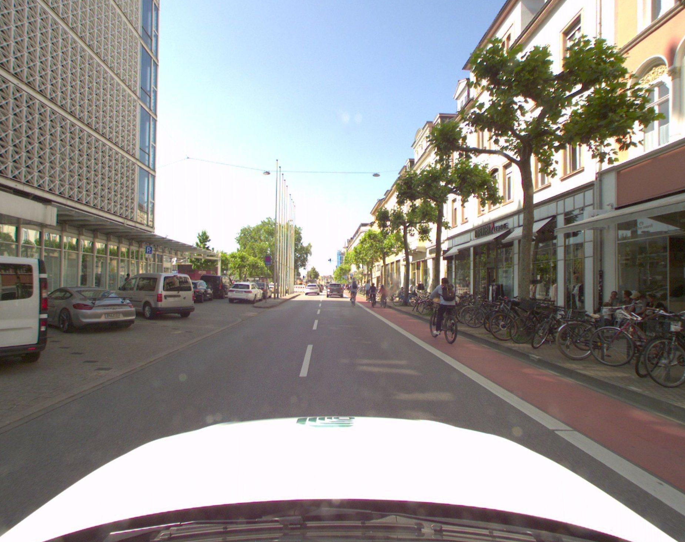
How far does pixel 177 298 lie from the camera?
535 inches

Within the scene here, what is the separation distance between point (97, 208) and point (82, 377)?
17.3 m

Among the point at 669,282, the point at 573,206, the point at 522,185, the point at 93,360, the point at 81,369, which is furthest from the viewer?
the point at 573,206

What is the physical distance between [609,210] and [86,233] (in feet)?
82.4

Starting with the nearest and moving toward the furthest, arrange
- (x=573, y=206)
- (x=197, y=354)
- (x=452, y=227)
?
1. (x=197, y=354)
2. (x=573, y=206)
3. (x=452, y=227)

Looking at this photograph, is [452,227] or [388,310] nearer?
[388,310]

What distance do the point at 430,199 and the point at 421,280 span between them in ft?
69.1

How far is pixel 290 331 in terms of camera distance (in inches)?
455

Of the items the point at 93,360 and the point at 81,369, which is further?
the point at 93,360

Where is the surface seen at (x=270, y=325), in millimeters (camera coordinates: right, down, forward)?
(-2764, 2047, 13342)

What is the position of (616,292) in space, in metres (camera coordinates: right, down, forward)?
(9.36, 0.76, 12.97)

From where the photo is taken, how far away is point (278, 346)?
866 centimetres

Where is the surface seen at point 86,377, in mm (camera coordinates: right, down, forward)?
(-4254, 1746, 5640)

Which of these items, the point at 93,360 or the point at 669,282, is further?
the point at 669,282

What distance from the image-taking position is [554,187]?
16.9 m

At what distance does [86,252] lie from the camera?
24015 mm

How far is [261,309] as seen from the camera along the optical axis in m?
20.9

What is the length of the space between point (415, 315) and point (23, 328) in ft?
48.3

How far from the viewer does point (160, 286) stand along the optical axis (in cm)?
1309

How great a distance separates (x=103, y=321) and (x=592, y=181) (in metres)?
17.7

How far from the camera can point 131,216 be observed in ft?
74.3

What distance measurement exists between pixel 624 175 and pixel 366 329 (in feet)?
34.0

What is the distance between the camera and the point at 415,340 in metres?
10.00
